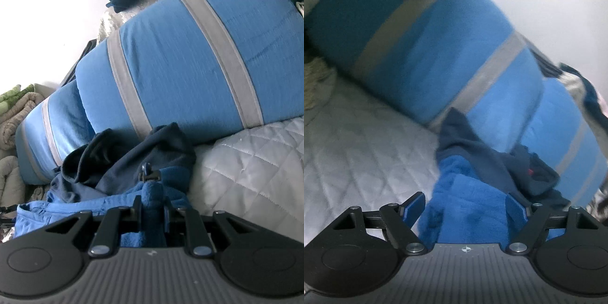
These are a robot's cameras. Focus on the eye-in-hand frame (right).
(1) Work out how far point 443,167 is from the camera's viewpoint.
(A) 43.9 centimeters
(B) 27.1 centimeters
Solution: B
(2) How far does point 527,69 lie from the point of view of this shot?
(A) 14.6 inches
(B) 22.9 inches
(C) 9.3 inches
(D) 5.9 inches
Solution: A
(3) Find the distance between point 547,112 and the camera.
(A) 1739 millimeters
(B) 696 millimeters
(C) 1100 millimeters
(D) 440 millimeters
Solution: D
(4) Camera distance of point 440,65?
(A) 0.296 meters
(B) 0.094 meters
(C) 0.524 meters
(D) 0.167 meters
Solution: A
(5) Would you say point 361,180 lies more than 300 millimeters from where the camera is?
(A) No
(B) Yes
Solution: A
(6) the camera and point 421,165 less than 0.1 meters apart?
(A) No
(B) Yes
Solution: A
